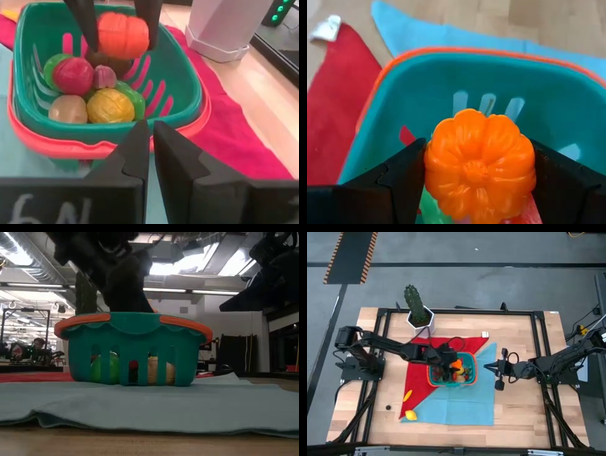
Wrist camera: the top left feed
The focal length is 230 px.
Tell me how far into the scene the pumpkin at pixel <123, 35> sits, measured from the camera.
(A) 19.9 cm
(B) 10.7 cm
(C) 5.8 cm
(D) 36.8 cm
A
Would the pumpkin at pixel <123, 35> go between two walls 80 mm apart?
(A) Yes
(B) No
A
